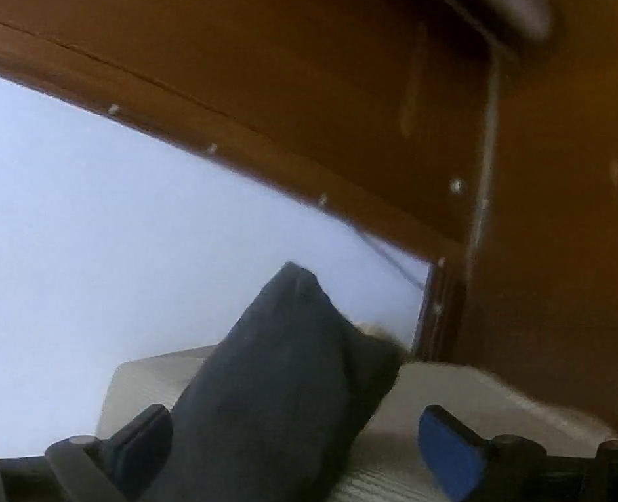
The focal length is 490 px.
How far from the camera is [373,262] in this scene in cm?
69.4

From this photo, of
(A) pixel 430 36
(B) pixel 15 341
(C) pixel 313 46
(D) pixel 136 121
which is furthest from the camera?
(A) pixel 430 36

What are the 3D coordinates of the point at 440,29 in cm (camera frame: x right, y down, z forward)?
(23.6, -40.6, 81.1)

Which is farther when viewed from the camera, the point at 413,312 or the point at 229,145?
the point at 413,312

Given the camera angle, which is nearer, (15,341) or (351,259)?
(15,341)

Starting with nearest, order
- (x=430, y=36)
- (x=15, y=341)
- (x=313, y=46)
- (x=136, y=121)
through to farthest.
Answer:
(x=15, y=341), (x=136, y=121), (x=313, y=46), (x=430, y=36)

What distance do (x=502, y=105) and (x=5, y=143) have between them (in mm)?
777

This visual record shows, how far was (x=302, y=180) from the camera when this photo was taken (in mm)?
631

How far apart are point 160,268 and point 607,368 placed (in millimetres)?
548

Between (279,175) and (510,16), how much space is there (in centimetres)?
52.3

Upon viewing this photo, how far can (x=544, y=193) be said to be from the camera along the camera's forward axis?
0.69m

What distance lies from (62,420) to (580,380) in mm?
615

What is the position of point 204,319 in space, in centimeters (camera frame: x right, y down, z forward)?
(-12.0, 7.7, 55.3)

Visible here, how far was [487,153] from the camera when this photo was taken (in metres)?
0.81

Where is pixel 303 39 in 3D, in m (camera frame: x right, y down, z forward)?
(-0.007, -0.298, 0.650)

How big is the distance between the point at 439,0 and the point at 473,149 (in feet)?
0.96

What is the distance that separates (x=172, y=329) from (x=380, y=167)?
0.37 metres

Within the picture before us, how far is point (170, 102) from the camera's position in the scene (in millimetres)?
544

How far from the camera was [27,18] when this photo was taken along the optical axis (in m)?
0.45

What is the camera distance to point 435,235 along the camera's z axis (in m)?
0.75

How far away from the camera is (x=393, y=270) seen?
71.3 cm

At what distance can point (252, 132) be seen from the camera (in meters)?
0.60
